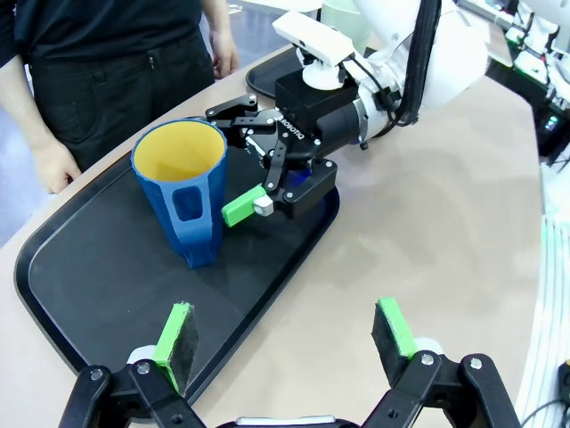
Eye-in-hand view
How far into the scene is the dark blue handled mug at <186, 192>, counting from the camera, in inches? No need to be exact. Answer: 9
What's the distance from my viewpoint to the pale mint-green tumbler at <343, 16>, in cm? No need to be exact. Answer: 40
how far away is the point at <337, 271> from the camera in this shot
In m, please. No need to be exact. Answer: 0.33
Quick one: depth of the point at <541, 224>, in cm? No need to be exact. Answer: 41
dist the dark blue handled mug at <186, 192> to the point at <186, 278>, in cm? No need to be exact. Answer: 11
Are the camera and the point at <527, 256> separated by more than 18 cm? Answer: Yes
